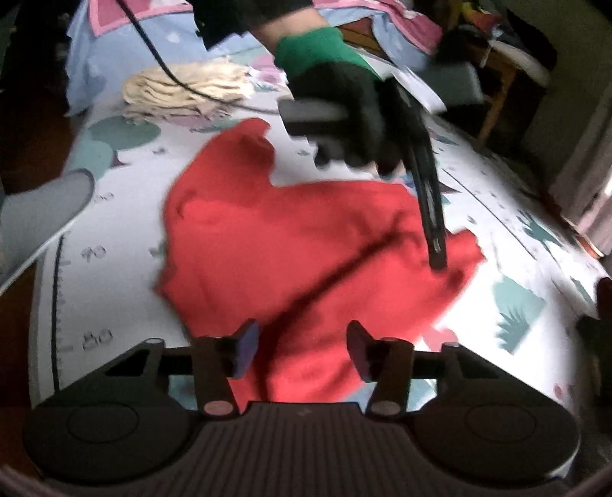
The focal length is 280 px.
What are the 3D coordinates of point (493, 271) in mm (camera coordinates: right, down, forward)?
(298, 19, 372)

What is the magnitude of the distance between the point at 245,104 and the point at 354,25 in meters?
0.58

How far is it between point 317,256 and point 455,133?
1.10 m

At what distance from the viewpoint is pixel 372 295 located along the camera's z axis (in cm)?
24.9

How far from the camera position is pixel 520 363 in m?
0.26

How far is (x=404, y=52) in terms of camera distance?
35.31 inches

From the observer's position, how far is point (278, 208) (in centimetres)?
33.0

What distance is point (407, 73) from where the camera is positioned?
16.9cm

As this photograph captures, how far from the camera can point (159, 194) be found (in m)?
0.32

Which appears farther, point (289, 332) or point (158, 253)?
point (158, 253)

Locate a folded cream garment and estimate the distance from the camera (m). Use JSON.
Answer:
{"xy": [162, 94], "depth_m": 0.443}

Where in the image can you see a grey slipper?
(46,207)

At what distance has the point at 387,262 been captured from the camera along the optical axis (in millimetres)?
280

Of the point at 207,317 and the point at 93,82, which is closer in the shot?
the point at 207,317

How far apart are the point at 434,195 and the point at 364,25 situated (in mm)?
983

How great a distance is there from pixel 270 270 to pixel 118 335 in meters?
0.15

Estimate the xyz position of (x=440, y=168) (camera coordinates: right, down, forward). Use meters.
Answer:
(0.338, -0.223, 0.615)

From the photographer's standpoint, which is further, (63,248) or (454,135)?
(454,135)

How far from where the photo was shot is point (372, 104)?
0.20 meters

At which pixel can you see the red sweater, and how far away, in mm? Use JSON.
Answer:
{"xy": [306, 245], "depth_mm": 302}
